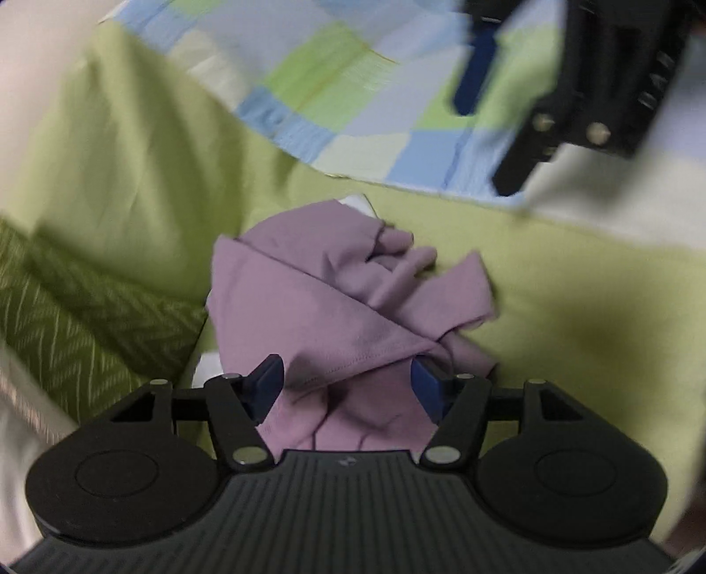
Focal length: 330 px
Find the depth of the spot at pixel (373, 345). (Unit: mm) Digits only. 162
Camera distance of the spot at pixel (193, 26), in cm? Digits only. 32.9
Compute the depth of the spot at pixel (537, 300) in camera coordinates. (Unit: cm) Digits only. 15.4
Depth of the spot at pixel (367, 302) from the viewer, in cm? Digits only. 19.8
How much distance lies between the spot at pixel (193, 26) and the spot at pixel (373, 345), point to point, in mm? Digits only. 495
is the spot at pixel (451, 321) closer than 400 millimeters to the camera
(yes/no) yes
